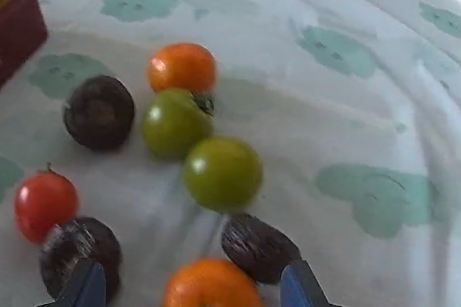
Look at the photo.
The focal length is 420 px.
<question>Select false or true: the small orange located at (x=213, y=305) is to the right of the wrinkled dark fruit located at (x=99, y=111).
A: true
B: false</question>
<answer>A</answer>
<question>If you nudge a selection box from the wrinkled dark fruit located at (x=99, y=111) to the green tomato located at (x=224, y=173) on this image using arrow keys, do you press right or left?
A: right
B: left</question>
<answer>A</answer>
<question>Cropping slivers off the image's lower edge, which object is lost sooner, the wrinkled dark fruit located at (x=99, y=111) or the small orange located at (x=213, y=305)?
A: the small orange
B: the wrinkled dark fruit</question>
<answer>A</answer>
